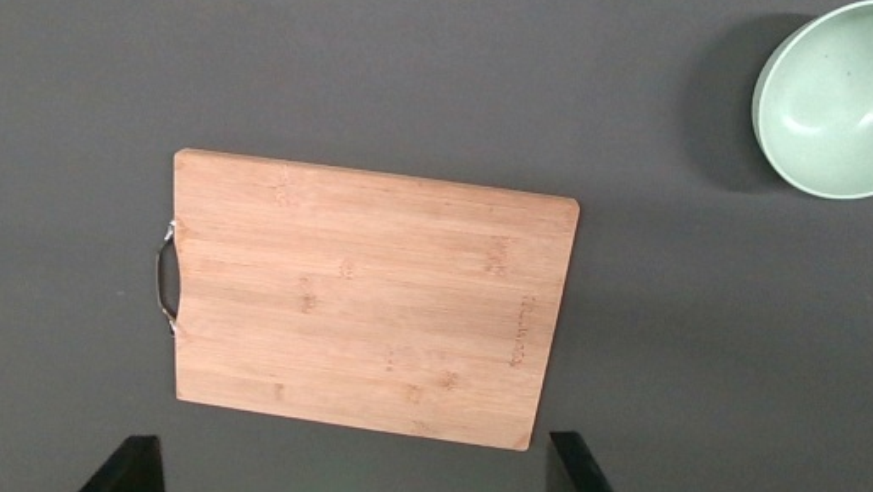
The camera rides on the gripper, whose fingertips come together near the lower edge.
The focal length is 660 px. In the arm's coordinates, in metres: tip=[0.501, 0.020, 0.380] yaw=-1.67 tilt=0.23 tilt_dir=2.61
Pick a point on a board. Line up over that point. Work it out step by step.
Board: at (353, 297)
Going straight down, the gripper lands at: (432, 162)
Gap right in the image: about -0.067 m
Gap up in the image: about -0.115 m
Image right, in the arm's axes = (cos(yaw), sin(yaw)) = (cos(-1.67), sin(-1.67)) = (-0.099, -0.995)
Image up, in the arm's axes = (-sin(yaw), cos(yaw)) = (0.995, -0.099)
Move = gap right * image right + gap up * image up = -0.067 * (-0.099, -0.995) + (-0.115) * (0.995, -0.099) = (-0.108, 0.078) m
Target = tip + move = (0.501, 0.020) + (-0.108, 0.078) = (0.393, 0.098) m
Length of the move = sqrt((-0.108)^2 + 0.078^2) = 0.133 m
Lined up before the move (within 0.02 m)? 0.133 >= 0.02, so no
